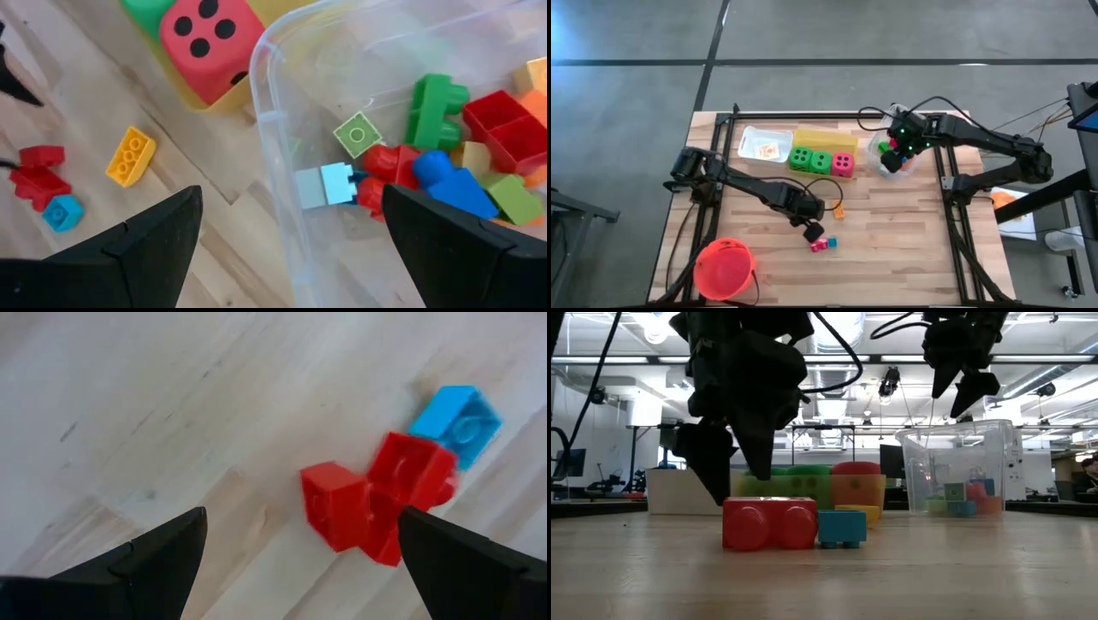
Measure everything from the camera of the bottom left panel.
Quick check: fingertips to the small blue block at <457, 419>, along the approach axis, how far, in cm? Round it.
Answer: 4
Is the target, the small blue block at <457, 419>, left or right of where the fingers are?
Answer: right
